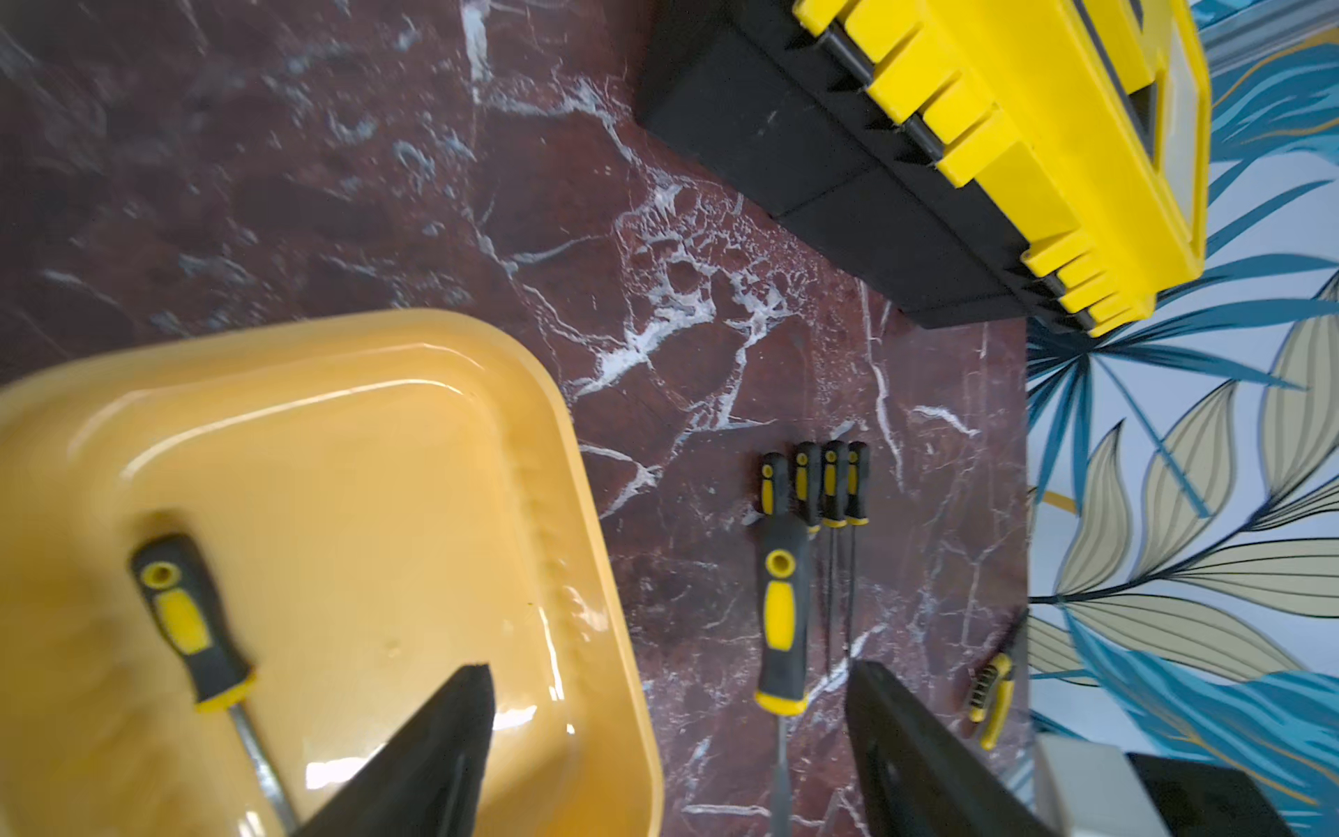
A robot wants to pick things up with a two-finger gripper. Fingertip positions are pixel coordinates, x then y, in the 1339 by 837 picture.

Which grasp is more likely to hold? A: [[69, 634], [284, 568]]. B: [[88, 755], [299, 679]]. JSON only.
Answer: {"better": "A", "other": "blocked"}

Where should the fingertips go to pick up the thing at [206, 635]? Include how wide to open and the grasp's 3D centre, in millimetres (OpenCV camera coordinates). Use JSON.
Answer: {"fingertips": [[133, 641], [249, 603]], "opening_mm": 31, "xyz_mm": [-170, 68, 168]}

